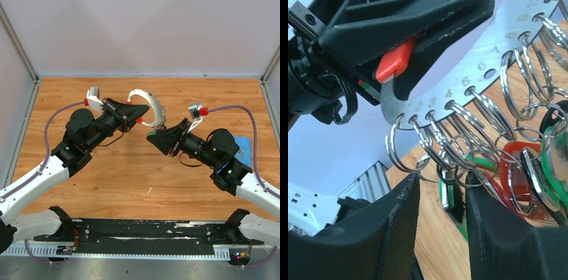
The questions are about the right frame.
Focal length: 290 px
Query: Estimate how far from the lens point column 430, row 252 is. I need it in mm.
Result: About 519mm.
Query: Estimate how far from the lens point column 351, row 145 is. I need it in mm.
Result: About 802mm.
Query: Estimate how far from the lens point column 323, row 35 is. I need it in mm.
Result: About 153mm.
Query: Estimate how far from the lens point column 305, row 129 is. I need it in mm.
Result: About 743mm.
Query: Estimate how far from the lens point column 480, row 90 is. I need it in mm.
Result: About 97mm.
Query: Estimate how far from the lens point column 471, row 13 is. I need it in mm.
Result: About 122mm.
Query: How distant is point column 480, row 90 from point column 430, row 252? I need it in mm.
Result: About 474mm.
Query: What is the depth value of point column 316, row 260? I need it in mm.
Result: About 45mm.
